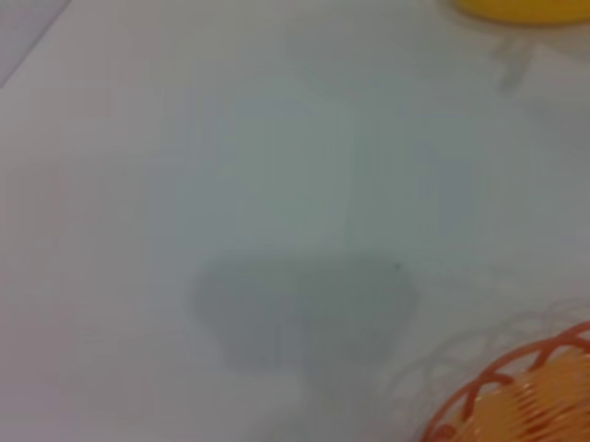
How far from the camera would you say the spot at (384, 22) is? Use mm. Depth: 377 mm.
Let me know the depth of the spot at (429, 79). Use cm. Approximately 34.4 cm.
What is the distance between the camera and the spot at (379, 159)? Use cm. About 31.6 cm.
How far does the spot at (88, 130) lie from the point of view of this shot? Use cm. It's 35.8 cm away.
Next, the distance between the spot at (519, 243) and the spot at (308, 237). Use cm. 10.4 cm
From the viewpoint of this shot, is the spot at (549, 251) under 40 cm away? Yes.
